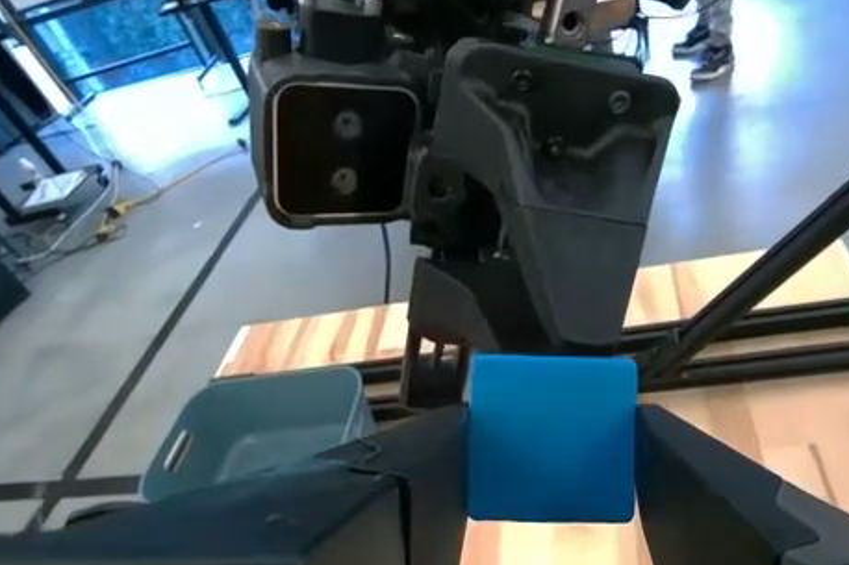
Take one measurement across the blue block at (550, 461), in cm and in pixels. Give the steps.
Real size ≈ 2.8 cm
Opposite edges: (549, 521), (554, 357)
Size in pixels = sqrt((554 - 549)^2 + (521 - 357)^2) = 164 px
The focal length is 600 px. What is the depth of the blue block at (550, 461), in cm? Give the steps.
Distance = focal length * real size / size in pixels = 600 * 2.8 / 164 = 10.2 cm
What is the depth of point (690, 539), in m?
0.080
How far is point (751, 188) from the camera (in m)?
2.183
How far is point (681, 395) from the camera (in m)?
0.565
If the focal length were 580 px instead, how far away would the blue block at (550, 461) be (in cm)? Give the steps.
Distance = focal length * real size / size in pixels = 580 * 2.8 / 164 = 9.9 cm
